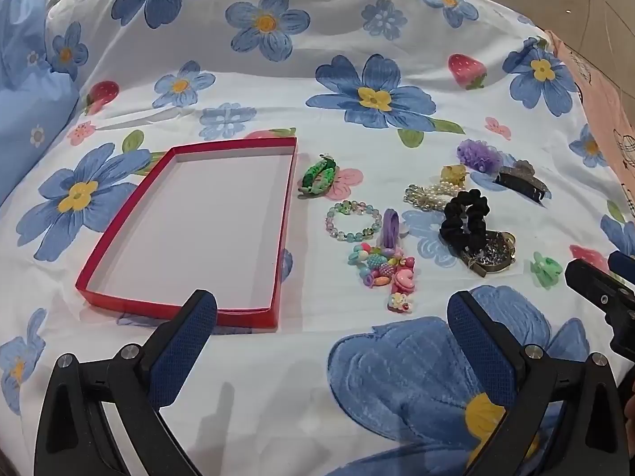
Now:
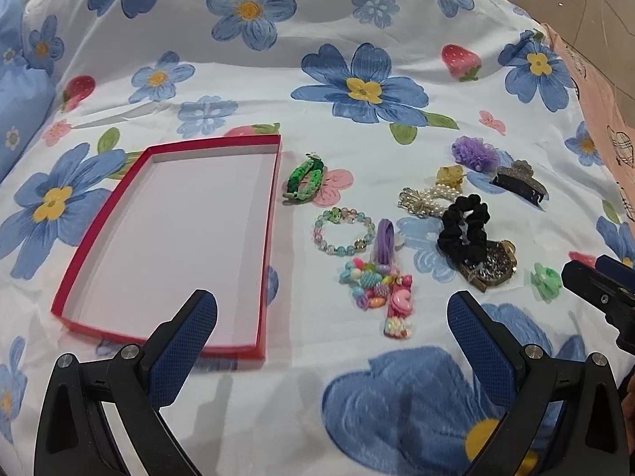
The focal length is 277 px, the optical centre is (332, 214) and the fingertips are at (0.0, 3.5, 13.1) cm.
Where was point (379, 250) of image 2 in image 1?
[385, 236]
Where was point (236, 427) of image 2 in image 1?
[247, 388]
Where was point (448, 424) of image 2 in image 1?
[448, 393]
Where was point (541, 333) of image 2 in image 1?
[539, 314]
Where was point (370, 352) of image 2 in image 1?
[374, 322]
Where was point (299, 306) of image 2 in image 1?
[310, 283]
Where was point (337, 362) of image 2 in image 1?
[344, 330]
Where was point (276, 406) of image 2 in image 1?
[285, 368]
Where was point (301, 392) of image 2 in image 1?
[310, 352]
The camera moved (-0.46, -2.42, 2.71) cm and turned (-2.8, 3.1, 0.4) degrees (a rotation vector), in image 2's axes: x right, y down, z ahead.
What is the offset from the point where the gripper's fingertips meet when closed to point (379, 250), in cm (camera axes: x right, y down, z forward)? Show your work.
Match in image 1: (385, 236)
Lens distortion: small
Without the rotation = (385, 236) rotated by (2.8, -3.1, -0.4) degrees = (370, 222)
Parallax in y = 222 - 250 = -28 px
Pixels from centre = 222 - 214 = 8 px
Depth = (focal length × move down - pixels from centre × move ahead) / parallax = (277 × (-2.42) - 8 × 2.71) / (-28) = (-670.34 - 21.68) / (-28) = -692.02 / (-28) = 24.7 cm
Right of the camera = (x - centre x) × depth / focal length = (379 - 332) × 24.7 / 277 = 4.2 cm
Down from the camera = (y - centre y) × depth / focal length = (250 - 214) × 24.7 / 277 = 3.2 cm
From the fingertips = (right, down, depth) - fingertips = (4.2, 3.2, 24.7) - (0.0, 3.5, 13.1) = (4.2, -0.3, 11.6) cm
Would closing now pinch that exact spot? no
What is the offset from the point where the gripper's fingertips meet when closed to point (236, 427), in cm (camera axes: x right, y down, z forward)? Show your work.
Match in image 1: (247, 388)
Lens distortion: too large to triangulate
Estimated depth ≈ 11.7 cm
Right of the camera ≈ -5.6 cm
Down from the camera ≈ 12.4 cm
From the fingertips = (right, down, depth) - fingertips = (-5.6, 12.4, 11.7) - (0.0, 3.5, 13.1) = (-5.6, 8.9, -1.4) cm
Would closing now pinch that exact spot? no
